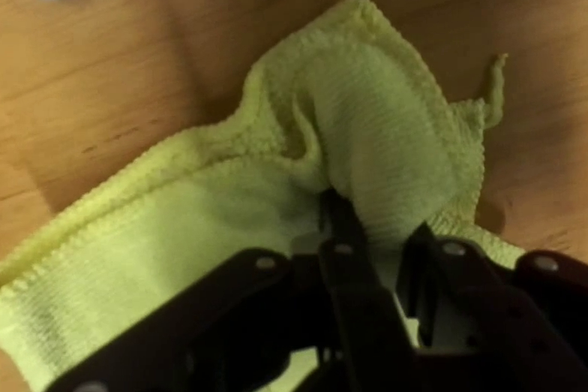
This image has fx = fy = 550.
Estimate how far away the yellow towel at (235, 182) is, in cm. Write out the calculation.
True span: about 15.4 cm
Edge pixels: (26, 240), (501, 110)
Apparent span = sqrt((501 - 26)^2 + (240 - 110)^2) = 492 px
Distance = focal length * true span / apparent span = 550 * 15.4 / 492 = 17.2 cm
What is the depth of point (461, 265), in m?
0.12
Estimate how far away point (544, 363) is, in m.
0.08
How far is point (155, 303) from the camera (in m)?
0.17
